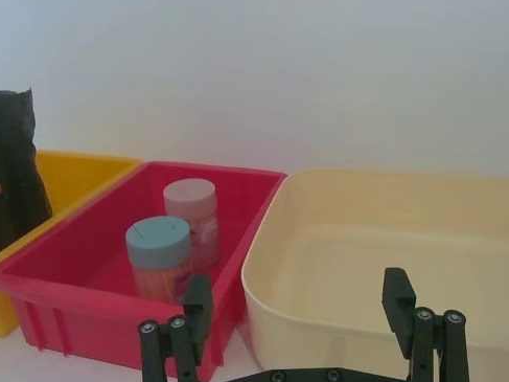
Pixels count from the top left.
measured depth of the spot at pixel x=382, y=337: 22.1 cm
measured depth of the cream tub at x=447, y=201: 44.3 cm
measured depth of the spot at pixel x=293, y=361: 26.0 cm
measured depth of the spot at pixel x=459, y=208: 44.1 cm
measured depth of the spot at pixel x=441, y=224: 45.2 cm
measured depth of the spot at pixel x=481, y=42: 42.1 cm
